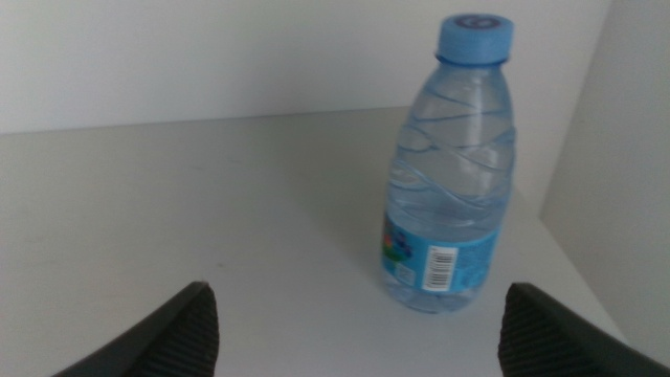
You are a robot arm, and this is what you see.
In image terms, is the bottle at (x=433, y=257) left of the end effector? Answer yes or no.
no

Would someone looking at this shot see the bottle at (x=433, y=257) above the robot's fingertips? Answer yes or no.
yes

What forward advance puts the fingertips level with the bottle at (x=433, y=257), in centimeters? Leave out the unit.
11.9

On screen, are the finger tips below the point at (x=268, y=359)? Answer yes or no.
no

